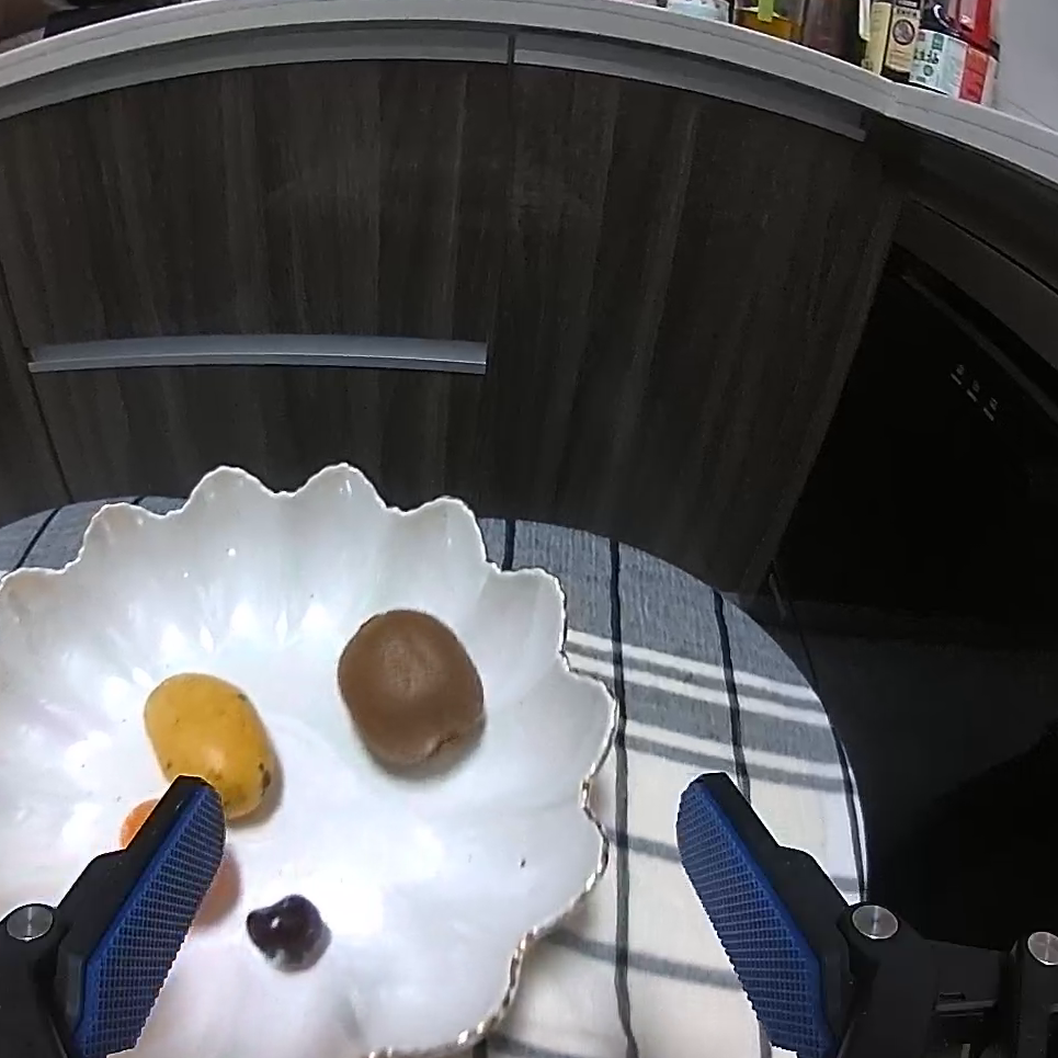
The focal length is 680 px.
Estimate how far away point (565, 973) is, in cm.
23.5
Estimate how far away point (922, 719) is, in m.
0.491
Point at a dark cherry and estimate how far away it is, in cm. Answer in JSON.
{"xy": [287, 932], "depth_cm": 21.6}
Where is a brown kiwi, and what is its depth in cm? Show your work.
Position in the image: (410, 685)
Edge pixels: (375, 616), (441, 749)
Span in pixels = √((441 - 375)² + (749 - 616)²) = 148 px
Real span ≈ 6.1 cm
Distance from the camera = focal length × real span / span in pixels = 680 × 6.1 / 148 = 28.0 cm
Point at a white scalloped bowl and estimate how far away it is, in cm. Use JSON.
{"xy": [46, 612], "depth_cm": 28.9}
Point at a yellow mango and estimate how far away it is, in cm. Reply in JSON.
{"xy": [207, 729], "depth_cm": 25.9}
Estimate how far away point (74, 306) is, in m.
0.686
